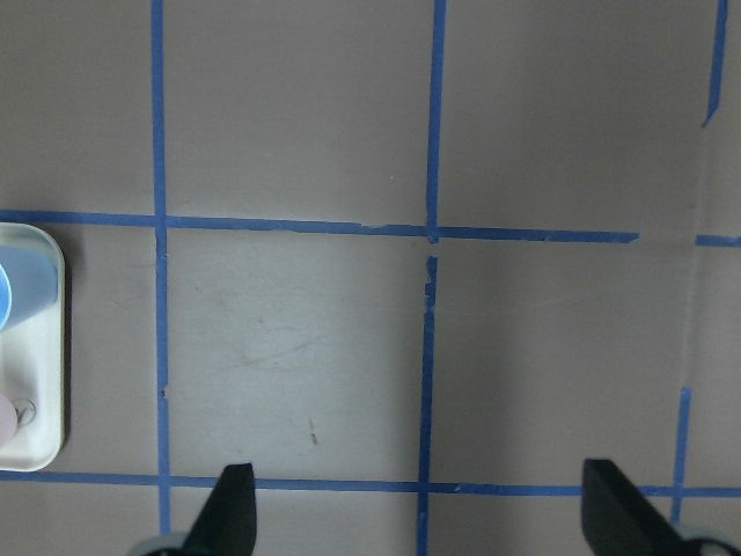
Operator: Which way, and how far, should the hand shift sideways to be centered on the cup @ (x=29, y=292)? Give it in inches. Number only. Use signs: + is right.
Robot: -11.3
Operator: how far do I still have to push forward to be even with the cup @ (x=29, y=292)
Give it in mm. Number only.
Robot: 265
